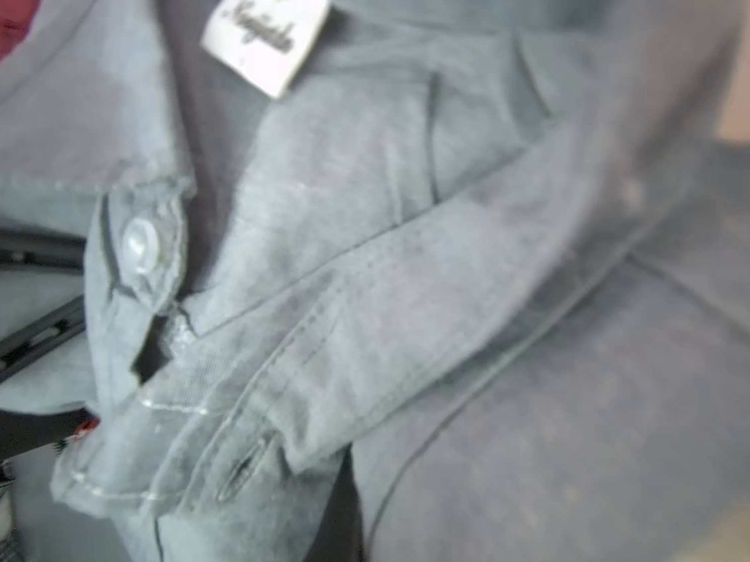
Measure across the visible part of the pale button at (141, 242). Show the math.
True size ≈ 1.5 cm
Endpoints: (141, 218), (141, 274)
Size in the image = 274 - 218 = 56 px
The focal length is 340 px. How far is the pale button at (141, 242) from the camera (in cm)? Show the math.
Depth = focal length * true size / size in the image = 340 * 1.5 / 56 = 9.1 cm
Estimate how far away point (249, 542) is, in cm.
10.3
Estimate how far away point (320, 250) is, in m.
0.09
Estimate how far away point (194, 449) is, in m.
0.10
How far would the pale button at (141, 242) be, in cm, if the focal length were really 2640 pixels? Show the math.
Depth = focal length * true size / size in the image = 2640 * 1.5 / 56 = 70.7 cm
